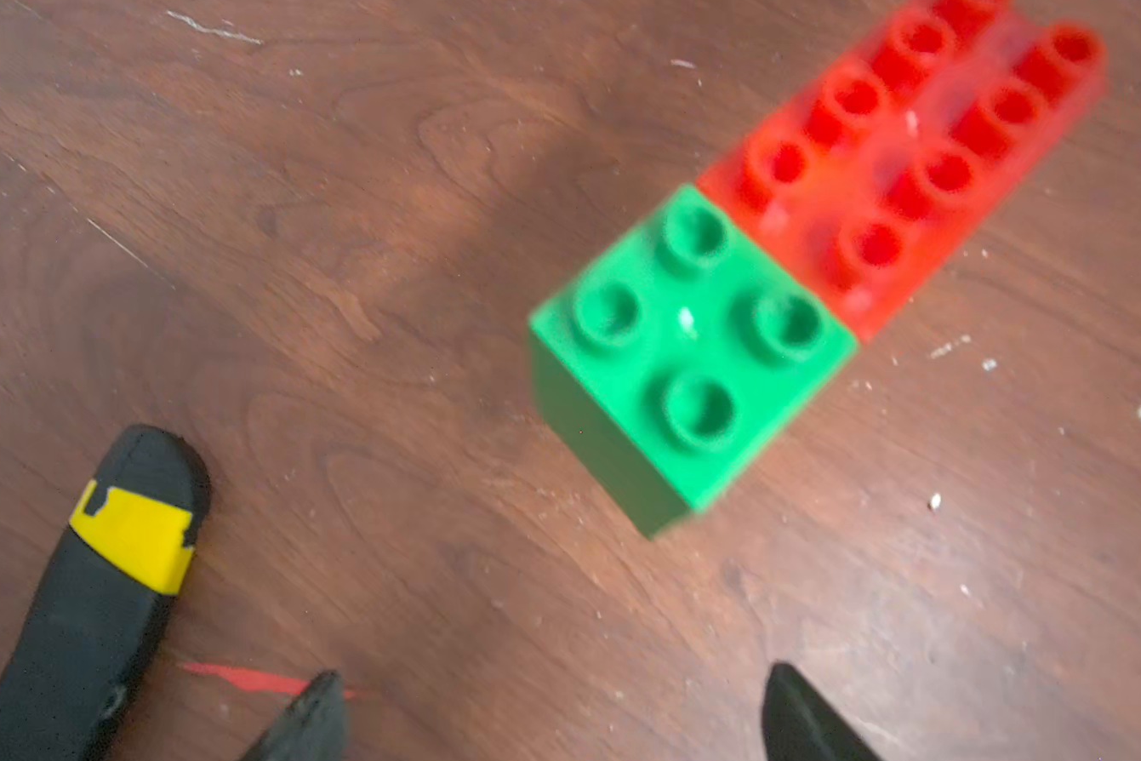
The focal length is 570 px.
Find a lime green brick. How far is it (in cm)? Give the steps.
Location: (688, 346)
Edge pixels: (585, 271), (762, 448)
Size in pixels = sqrt((762 - 585)^2 + (448 - 271)^2) = 250 px
Actual size: about 3.0 cm
Depth = focal length * actual size / size in pixels = 570 * 3.0 / 250 = 6.8 cm
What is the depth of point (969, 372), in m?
0.215
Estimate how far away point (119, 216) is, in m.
0.240
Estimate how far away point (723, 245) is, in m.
0.075
